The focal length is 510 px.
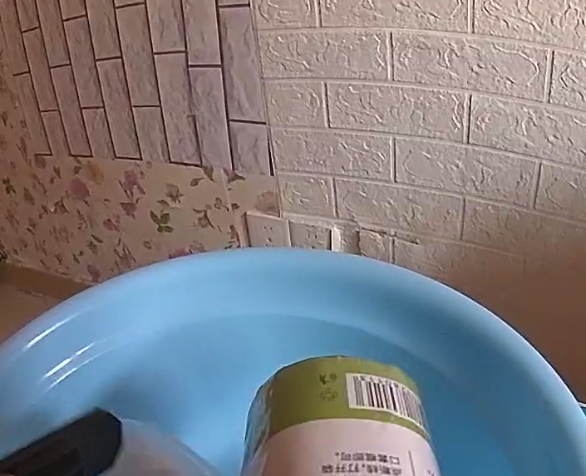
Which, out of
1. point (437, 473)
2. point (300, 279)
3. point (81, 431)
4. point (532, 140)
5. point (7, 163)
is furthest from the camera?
point (7, 163)

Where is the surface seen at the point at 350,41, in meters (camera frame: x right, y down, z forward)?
(0.068, -0.268, 0.646)

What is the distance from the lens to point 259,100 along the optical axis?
76.2 cm

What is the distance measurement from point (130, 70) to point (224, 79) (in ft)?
0.665

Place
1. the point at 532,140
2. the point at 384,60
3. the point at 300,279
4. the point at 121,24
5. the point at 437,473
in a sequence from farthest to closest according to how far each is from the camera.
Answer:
the point at 121,24
the point at 384,60
the point at 532,140
the point at 300,279
the point at 437,473

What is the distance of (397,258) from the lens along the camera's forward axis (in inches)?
30.73

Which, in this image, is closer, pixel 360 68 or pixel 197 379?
pixel 197 379

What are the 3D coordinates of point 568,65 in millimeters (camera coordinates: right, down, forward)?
(307, -227, 517)

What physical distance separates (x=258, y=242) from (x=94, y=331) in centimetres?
69.5

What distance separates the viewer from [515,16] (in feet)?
1.715

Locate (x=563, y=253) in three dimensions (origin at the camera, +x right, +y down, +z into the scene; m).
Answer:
(0.367, 0.003, 0.633)

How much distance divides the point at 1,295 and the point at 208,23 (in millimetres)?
1225

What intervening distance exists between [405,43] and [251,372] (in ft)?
1.688

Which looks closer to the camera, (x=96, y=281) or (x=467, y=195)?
(x=467, y=195)

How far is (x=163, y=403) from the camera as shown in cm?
23.6

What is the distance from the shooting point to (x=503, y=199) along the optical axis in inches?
25.53

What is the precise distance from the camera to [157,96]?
854 mm

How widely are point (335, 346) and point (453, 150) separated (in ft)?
1.642

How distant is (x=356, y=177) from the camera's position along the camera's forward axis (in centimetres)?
75.2

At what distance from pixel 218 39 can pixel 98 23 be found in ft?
0.870

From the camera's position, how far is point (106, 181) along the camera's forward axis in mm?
1041

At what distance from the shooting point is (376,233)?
2.572ft

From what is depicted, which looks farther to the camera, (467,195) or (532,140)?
(467,195)
